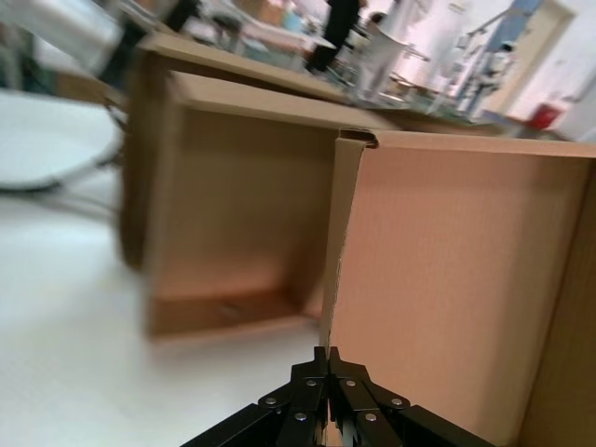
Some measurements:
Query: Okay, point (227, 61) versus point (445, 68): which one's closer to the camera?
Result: Should be point (227, 61).
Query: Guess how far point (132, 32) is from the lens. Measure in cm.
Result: 37.9 centimetres.
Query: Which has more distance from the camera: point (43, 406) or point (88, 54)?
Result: Point (88, 54), it's more distant.
